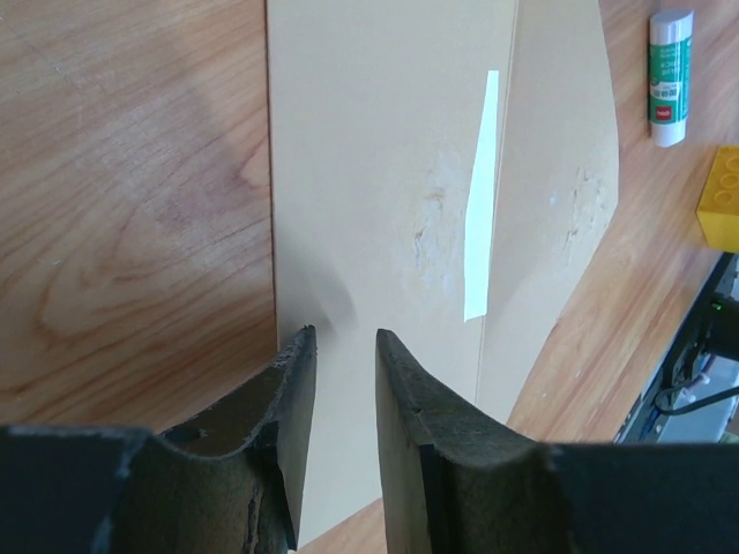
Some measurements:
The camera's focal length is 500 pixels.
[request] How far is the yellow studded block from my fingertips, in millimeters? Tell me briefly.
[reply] Around 428 millimetres to the yellow studded block.
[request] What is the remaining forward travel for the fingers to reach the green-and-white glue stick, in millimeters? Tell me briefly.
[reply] About 184 millimetres, forward only.
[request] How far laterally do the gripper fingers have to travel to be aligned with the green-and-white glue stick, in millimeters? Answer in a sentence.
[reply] I'd say 182 millimetres to the right.
